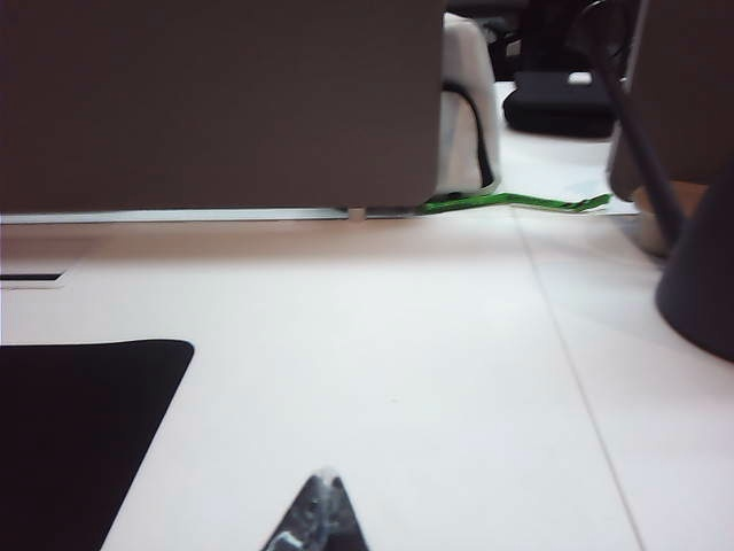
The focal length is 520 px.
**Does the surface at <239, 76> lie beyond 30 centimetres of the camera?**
Yep.

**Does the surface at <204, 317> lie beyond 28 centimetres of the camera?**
Yep.

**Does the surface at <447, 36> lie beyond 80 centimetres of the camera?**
Nope.

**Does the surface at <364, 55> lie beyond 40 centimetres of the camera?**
Yep.

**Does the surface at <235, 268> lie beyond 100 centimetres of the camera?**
Nope.

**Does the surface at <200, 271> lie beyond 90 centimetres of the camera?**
Nope.

